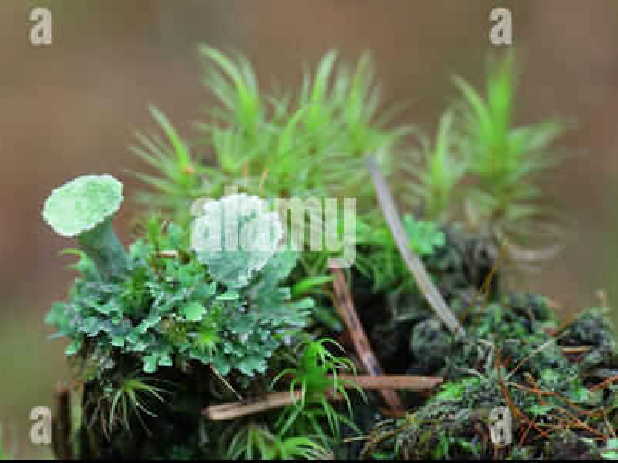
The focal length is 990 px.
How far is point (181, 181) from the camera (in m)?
0.11
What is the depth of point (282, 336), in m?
0.09
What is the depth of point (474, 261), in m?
0.11
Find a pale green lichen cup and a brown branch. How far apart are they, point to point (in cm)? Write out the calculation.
Pale green lichen cup: pixel (89, 220), depth ~ 8.7 cm
Brown branch: pixel (295, 396), depth ~ 9.4 cm
Gap in the image plane ~ 2.5 cm
Depth gap = 9.4 - 8.7 = 0.7 cm
Distance = sqrt(gap in the image plane**2 + depth gap**2) = sqrt(2.5**2 + 0.7**2) = 2.6 cm
